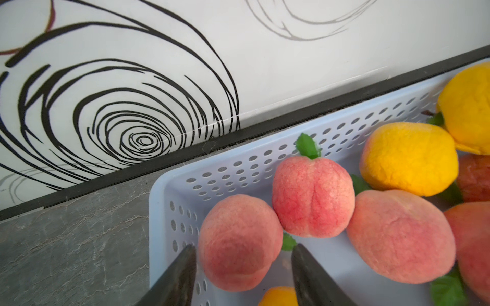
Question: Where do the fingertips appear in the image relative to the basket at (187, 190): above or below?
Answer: Below.

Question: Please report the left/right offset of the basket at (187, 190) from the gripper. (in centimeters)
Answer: Left by 5 cm.

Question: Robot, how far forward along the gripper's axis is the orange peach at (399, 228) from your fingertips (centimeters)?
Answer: 2 cm.

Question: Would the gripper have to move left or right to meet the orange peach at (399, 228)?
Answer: Right.

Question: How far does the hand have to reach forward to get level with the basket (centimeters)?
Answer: 7 cm.

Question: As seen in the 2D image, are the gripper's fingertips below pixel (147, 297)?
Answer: No.

